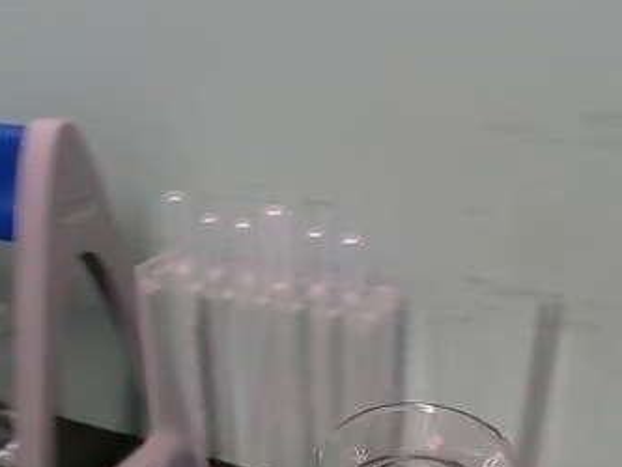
Distance of the spot at (x=176, y=432) from the lens, in millimeters?

500 millimeters

Distance of the spot at (x=322, y=212) from the lens, in millimeters?

469 millimeters

Distance of the spot at (x=122, y=363) from the lens, in millimeters?

590 millimeters

Distance of the spot at (x=314, y=297) from the lens, in millimeters?

422 millimeters

Distance of the spot at (x=415, y=90) from the lens, in millimeters?

419 millimeters

Distance of the spot at (x=275, y=264) from the lens, in millimeters?

431 millimeters

